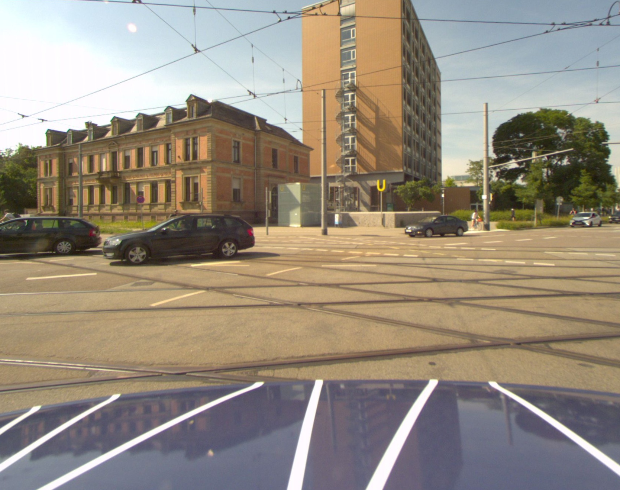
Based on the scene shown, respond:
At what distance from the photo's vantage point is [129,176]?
1637 inches

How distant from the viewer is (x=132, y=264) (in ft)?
32.8

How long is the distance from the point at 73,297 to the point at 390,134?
169ft

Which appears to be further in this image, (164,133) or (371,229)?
(164,133)

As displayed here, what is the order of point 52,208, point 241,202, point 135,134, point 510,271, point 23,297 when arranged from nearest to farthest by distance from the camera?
point 23,297 → point 510,271 → point 241,202 → point 135,134 → point 52,208

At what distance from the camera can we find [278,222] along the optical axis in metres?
41.3

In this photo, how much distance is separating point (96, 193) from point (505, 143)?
227 feet

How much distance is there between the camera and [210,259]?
1184 cm

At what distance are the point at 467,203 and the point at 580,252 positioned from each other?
140ft

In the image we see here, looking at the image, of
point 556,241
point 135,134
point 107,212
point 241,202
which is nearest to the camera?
point 556,241

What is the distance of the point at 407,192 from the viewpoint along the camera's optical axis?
164 ft

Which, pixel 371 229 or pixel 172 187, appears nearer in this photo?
pixel 371 229

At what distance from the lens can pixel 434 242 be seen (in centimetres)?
1774

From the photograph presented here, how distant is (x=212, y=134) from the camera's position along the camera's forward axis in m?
33.2

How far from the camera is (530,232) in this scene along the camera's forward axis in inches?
1014

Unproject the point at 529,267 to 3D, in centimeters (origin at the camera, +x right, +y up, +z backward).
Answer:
(617, -62, -945)

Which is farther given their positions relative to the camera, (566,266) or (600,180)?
(600,180)

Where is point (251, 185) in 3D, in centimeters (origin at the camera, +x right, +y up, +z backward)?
(-674, 689, -3870)

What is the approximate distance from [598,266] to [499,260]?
2532 mm

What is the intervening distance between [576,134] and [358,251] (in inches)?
2292

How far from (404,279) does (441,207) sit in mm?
49468

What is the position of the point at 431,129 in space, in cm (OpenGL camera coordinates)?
(2785, 2644, -7425)

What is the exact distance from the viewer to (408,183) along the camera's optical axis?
166ft
